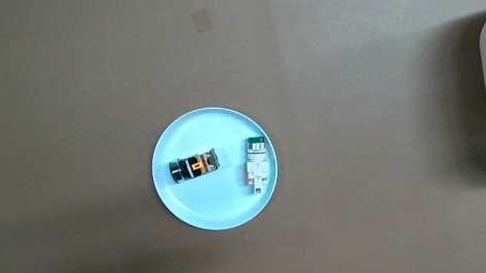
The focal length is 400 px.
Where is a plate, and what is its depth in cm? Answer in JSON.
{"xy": [218, 199], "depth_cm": 61.3}
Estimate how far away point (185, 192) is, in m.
0.610
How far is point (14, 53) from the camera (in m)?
0.572
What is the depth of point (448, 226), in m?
0.627
